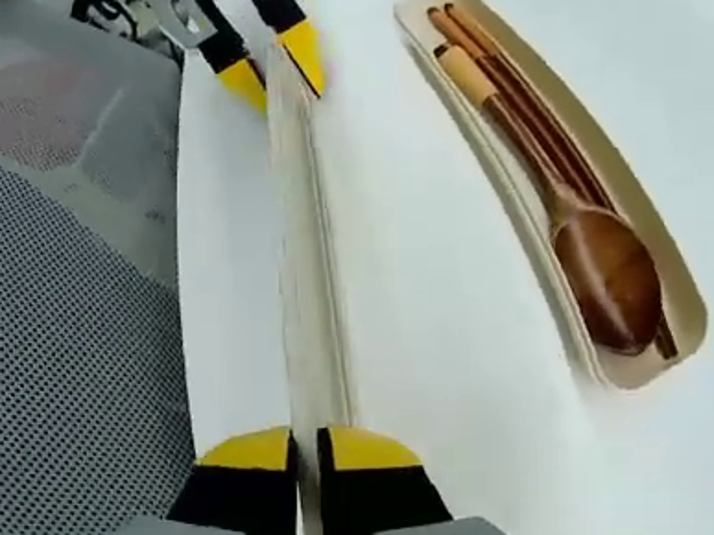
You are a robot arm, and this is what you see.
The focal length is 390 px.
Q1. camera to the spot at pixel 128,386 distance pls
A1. 19.0 cm

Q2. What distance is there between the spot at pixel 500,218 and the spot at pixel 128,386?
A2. 21.5 cm

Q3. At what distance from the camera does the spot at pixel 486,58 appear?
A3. 18.2 cm

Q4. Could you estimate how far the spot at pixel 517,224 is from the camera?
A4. 15.7 cm

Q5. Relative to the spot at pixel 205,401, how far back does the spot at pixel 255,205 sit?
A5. 3.4 cm

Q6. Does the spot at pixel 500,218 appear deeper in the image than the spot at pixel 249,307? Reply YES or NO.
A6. NO

